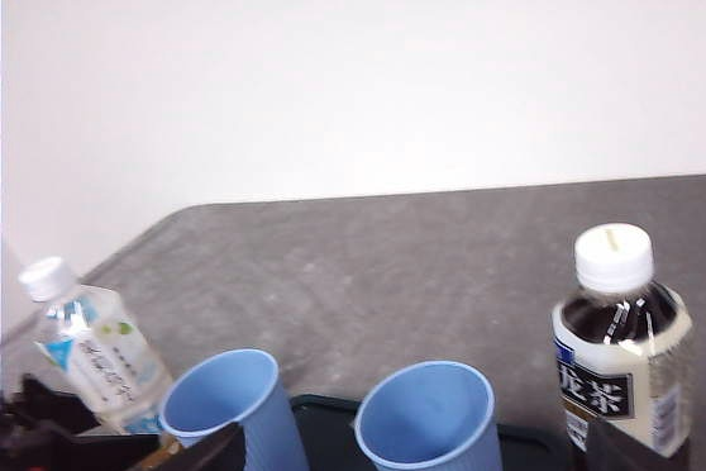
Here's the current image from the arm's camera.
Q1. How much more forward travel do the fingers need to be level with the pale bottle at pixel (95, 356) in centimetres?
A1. 27.2

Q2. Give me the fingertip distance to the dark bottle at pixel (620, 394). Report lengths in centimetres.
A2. 15.6

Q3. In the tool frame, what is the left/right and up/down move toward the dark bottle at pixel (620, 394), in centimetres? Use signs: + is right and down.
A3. 8.9, 5.6

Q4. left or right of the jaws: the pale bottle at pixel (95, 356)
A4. left

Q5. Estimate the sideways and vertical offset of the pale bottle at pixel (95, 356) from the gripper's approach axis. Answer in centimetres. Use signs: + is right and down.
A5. -23.3, 11.6

